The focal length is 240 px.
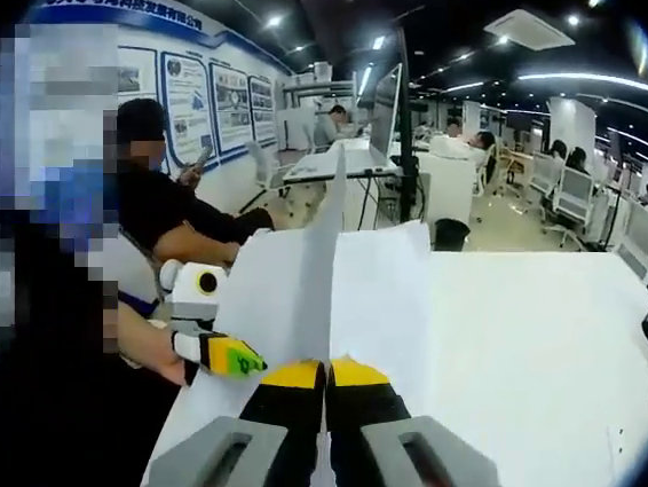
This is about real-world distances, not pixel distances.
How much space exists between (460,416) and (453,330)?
5.07 inches

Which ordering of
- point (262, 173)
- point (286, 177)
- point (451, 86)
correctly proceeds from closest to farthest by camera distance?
point (286, 177)
point (262, 173)
point (451, 86)

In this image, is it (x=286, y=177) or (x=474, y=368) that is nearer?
(x=474, y=368)

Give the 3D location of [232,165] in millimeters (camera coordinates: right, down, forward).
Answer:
(-1064, -920, 2590)

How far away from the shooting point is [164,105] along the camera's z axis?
133.9 centimetres

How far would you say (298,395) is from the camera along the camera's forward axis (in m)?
0.07

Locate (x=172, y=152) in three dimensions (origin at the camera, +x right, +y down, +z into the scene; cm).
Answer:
(-121.0, -73.6, 155.8)

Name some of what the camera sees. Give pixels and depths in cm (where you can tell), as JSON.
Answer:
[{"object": "seated person", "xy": [168, 220]}, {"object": "papers", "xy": [321, 272]}, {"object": "white table", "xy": [518, 352], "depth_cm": 22.1}]

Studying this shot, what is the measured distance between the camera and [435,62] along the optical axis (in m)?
3.19

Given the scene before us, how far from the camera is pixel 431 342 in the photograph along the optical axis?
0.27 metres

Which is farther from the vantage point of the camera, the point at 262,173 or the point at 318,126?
the point at 318,126

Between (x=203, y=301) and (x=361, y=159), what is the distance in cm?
53.7

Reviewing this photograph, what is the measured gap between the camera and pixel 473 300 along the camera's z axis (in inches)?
12.76

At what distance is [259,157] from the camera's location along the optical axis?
2474mm

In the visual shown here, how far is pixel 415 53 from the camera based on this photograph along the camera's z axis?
10.150 feet

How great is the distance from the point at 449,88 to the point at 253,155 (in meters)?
4.08

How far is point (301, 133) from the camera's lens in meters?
3.77

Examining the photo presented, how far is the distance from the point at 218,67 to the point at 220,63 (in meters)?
0.08
